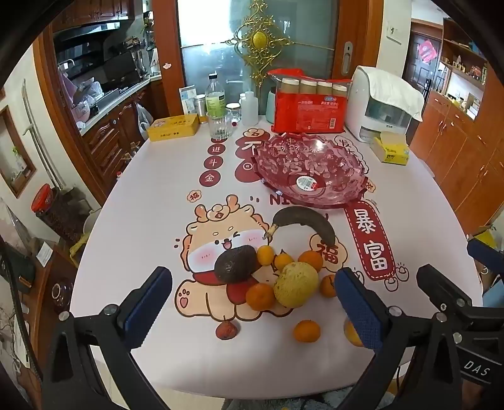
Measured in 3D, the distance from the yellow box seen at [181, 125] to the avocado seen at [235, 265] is 54.1 cm.
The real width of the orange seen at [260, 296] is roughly 4.4 cm.
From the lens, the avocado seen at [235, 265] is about 29.3 cm away.
